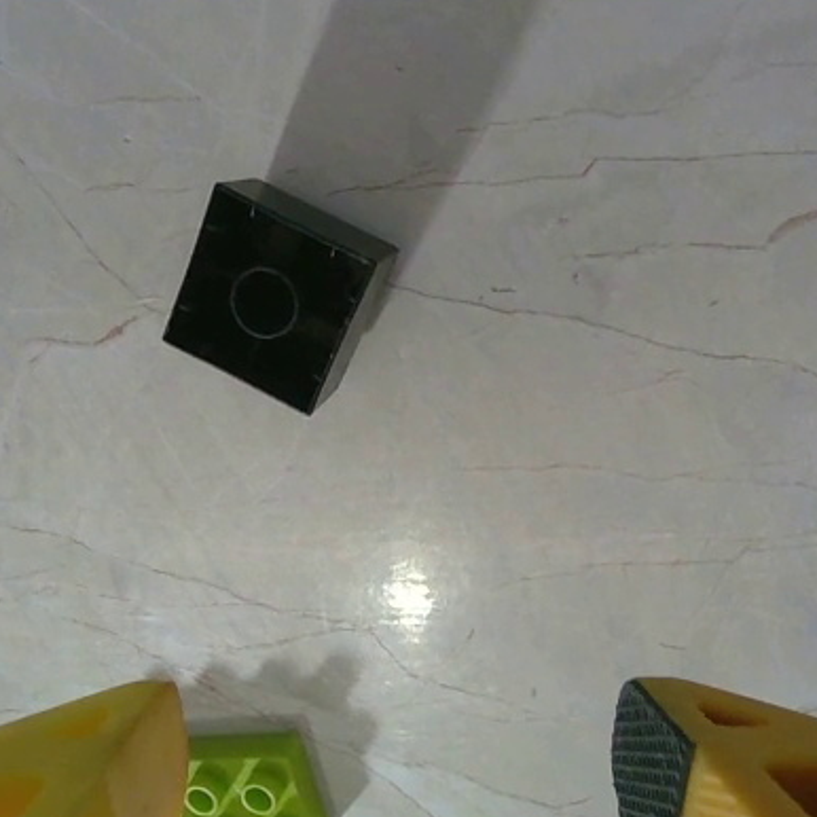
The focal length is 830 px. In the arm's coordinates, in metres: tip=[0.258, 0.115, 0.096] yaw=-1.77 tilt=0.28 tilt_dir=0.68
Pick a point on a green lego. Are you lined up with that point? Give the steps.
Green lego: pixel (250, 799)
Where the gripper would land: (488, 465)
Error right in the image: about -0.055 m
Error up in the image: about -0.087 m
Image right, in the arm's axes = (cos(yaw), sin(yaw)) = (cos(-1.77), sin(-1.77)) = (-0.198, -0.980)
Image up, in the arm's axes = (-sin(yaw), cos(yaw)) = (0.980, -0.198)
Move = error right * image right + error up * image up = -0.055 * (-0.198, -0.980) + (-0.087) * (0.980, -0.198) = (-0.074, 0.071) m
Goal = tip + move = (0.258, 0.115) + (-0.074, 0.071) = (0.184, 0.186) m
Length of the move = sqrt((-0.074)^2 + 0.071^2) = 0.103 m
Lined up (within 0.02 m)? 0.103 >= 0.02, so no
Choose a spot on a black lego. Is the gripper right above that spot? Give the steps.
Black lego: pixel (278, 297)
Where the gripper would land: (488, 465)
Error right in the image: about -0.035 m
Error up in the image: about 0.038 m
Image right, in the arm's axes = (cos(yaw), sin(yaw)) = (cos(-1.77), sin(-1.77)) = (-0.198, -0.980)
Image up, in the arm's axes = (-sin(yaw), cos(yaw)) = (0.980, -0.198)
Move = error right * image right + error up * image up = -0.035 * (-0.198, -0.980) + 0.038 * (0.980, -0.198) = (0.044, 0.027) m
Goal = tip + move = (0.258, 0.115) + (0.044, 0.027) = (0.302, 0.142) m
Length of the move = sqrt(0.044^2 + 0.027^2) = 0.052 m
Lined up (within 0.02 m)? 0.052 >= 0.02, so no
